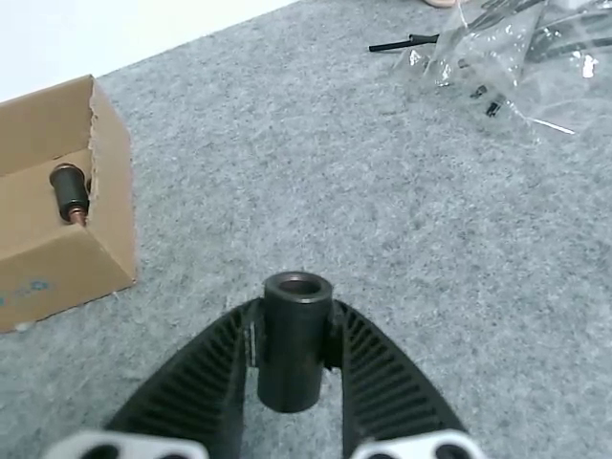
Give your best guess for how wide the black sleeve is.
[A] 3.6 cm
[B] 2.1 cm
[B] 2.1 cm
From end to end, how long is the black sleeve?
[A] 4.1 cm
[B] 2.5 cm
[A] 4.1 cm
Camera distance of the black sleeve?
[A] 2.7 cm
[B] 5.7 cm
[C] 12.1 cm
[C] 12.1 cm
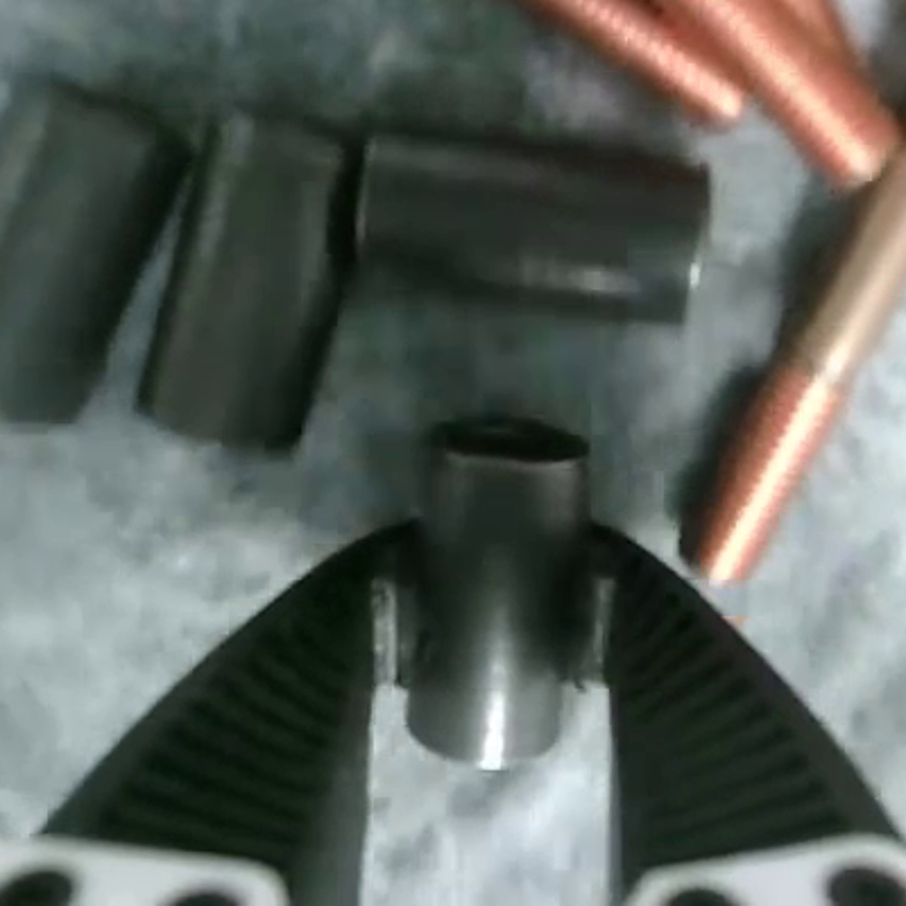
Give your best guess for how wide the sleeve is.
1.8 cm
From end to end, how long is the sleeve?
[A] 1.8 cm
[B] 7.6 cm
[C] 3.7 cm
[C] 3.7 cm
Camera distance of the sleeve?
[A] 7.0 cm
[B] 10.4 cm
[B] 10.4 cm
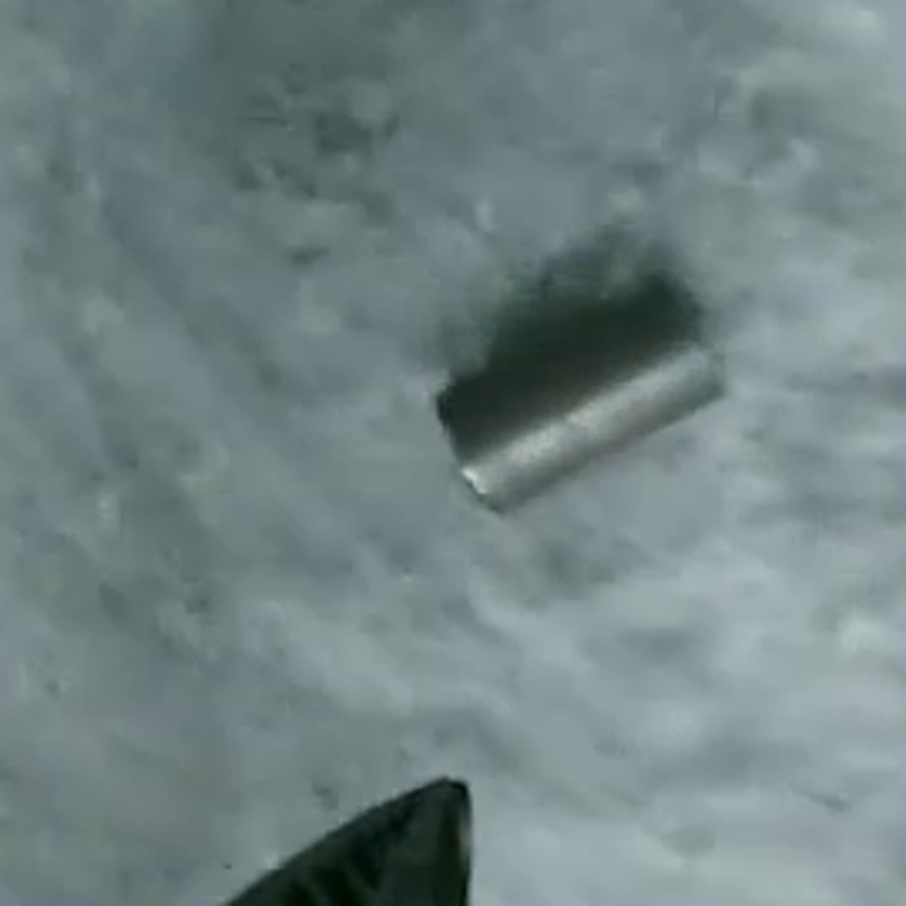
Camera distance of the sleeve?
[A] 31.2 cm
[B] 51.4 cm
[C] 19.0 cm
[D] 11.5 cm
[C] 19.0 cm
